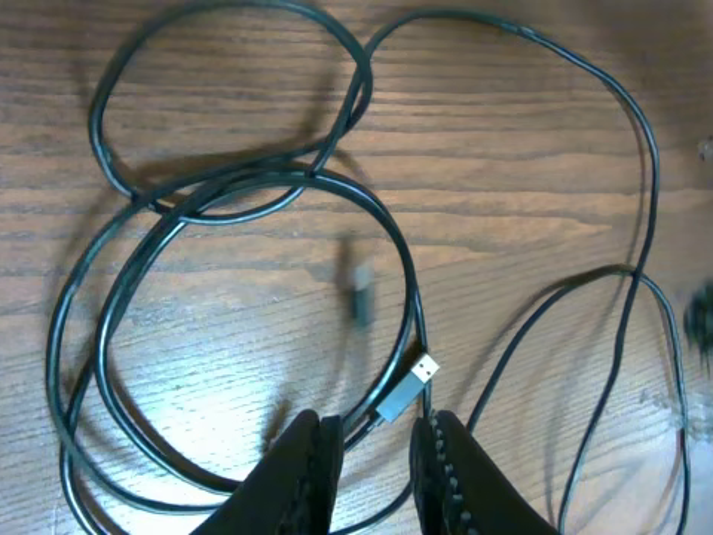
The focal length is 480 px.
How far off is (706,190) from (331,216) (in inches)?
11.90

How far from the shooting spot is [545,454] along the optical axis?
1.015 feet

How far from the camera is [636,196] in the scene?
1.053ft

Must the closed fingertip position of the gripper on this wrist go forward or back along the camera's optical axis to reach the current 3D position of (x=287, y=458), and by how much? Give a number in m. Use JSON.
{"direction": "back", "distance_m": 0.023}

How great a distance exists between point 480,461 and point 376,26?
0.220 meters

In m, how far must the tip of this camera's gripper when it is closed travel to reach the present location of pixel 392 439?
0.177

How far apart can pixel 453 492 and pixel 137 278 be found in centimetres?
16.7

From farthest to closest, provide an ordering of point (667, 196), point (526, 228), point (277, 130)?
point (667, 196)
point (526, 228)
point (277, 130)

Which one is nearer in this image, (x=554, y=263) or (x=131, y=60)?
(x=131, y=60)

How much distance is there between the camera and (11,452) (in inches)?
7.55

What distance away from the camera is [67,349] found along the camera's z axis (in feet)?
0.643

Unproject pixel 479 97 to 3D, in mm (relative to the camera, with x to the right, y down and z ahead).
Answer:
(68, -94, 262)

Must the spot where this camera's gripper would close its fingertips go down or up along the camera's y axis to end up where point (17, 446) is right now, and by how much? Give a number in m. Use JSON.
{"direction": "down", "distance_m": 0.036}

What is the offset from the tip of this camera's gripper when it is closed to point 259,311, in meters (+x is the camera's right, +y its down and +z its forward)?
(-0.048, -0.014, 0.130)

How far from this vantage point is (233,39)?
21.0cm

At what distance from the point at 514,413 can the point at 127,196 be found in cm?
24.5

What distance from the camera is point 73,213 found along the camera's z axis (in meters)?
0.193

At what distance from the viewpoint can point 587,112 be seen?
0.295m

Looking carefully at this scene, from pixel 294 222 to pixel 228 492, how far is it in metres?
0.130

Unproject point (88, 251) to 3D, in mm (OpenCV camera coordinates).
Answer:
(-105, -6, 192)

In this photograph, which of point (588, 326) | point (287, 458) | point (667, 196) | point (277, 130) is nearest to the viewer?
point (287, 458)

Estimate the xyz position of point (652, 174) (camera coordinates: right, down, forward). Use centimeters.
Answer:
(20.6, -6.5, 32.5)

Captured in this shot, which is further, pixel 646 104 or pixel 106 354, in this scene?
pixel 646 104

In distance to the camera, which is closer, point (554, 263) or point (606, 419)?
point (554, 263)

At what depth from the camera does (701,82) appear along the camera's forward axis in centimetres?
33.8

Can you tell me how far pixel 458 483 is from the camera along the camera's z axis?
69 millimetres

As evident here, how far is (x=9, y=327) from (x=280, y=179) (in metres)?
0.120
